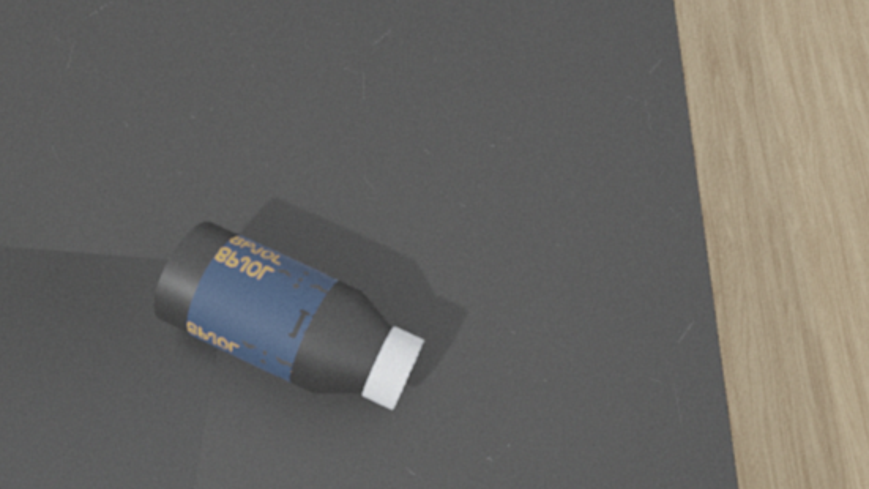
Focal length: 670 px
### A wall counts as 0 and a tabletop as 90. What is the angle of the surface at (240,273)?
roughly 83°

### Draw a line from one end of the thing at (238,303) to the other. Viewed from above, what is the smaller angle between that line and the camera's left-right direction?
roughly 23°

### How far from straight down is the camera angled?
roughly 24°

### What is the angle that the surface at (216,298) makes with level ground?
roughly 26°

